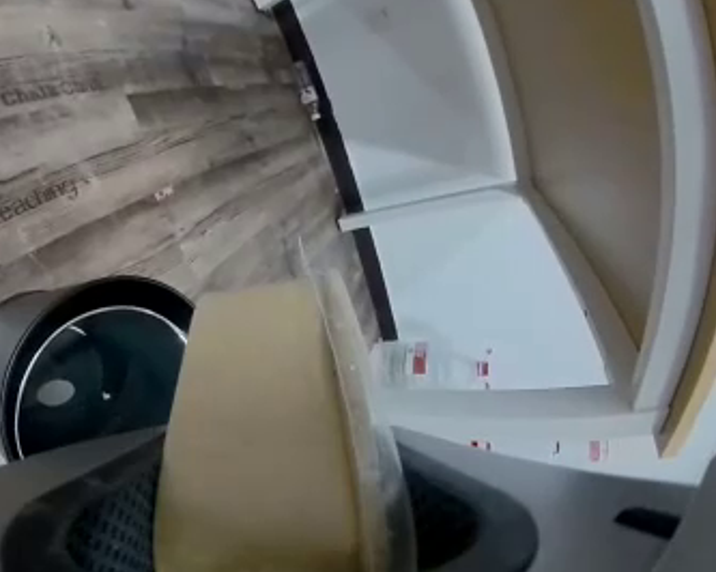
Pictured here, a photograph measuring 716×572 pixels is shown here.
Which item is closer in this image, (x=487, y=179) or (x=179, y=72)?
(x=179, y=72)

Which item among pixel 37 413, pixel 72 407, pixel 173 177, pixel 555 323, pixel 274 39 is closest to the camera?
pixel 37 413

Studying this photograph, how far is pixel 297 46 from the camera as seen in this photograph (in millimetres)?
1218

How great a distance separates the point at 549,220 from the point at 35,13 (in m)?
1.344

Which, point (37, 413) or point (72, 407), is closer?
point (37, 413)

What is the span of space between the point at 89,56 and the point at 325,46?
105.8 centimetres

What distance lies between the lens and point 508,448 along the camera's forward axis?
443 millimetres

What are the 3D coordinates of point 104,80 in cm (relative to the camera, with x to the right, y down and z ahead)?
(-46.8, -40.7, 44.5)

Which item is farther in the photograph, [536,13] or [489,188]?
[489,188]

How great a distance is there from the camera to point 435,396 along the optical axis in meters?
0.494

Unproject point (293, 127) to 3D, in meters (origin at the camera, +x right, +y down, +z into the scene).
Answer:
(-0.229, -0.614, 1.178)

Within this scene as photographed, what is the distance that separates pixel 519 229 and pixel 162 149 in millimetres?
1390

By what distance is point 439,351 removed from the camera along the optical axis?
168.0 centimetres

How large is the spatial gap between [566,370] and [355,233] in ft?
4.440

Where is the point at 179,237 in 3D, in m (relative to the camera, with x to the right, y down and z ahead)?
(-0.369, -0.102, 0.614)

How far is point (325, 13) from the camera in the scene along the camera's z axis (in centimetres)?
113.7

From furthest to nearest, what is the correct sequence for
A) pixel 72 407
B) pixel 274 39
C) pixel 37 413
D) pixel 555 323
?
pixel 555 323 → pixel 274 39 → pixel 72 407 → pixel 37 413

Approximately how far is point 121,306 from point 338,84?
137.0 cm

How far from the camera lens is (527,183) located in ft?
4.004

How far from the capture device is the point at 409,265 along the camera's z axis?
1.645 m

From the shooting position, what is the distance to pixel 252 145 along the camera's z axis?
912mm

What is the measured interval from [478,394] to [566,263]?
0.506 m

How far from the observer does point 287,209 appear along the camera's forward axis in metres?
1.062
